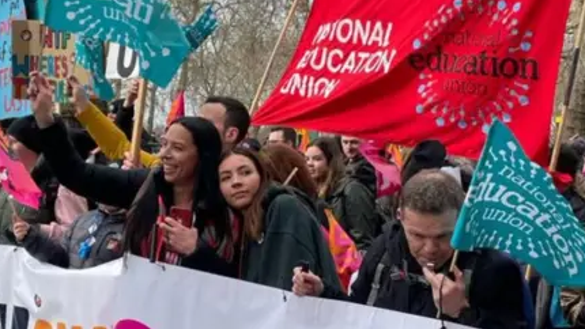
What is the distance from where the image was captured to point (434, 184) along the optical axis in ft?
9.46

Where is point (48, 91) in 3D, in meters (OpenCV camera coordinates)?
(-0.97, -0.29, 3.75)

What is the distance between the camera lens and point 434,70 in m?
3.83

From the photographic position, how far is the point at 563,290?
3.76 metres

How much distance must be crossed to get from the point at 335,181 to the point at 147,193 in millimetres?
2411

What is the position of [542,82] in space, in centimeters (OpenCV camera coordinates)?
(93, -31, 359)

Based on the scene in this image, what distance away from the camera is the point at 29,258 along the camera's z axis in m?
4.11

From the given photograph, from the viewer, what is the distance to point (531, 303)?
9.78 ft

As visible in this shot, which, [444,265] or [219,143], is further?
[219,143]

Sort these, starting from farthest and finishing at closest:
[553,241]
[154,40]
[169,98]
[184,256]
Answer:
[169,98]
[154,40]
[184,256]
[553,241]

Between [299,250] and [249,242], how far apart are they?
0.66 feet

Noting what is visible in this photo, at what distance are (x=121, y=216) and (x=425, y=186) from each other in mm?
1700

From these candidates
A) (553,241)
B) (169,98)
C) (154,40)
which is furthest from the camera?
(169,98)

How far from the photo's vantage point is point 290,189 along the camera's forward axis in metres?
3.56

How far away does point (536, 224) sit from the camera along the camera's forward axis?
8.40 ft

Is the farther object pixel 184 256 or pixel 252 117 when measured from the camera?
pixel 252 117

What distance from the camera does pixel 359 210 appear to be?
5.49 meters

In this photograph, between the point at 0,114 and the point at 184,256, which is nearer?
the point at 184,256

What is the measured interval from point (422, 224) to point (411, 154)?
1450 millimetres

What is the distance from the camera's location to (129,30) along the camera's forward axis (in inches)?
158

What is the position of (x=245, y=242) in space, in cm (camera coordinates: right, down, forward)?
(-17, 29, 347)

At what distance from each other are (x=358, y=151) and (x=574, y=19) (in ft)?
41.4

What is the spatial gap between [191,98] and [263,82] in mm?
48064
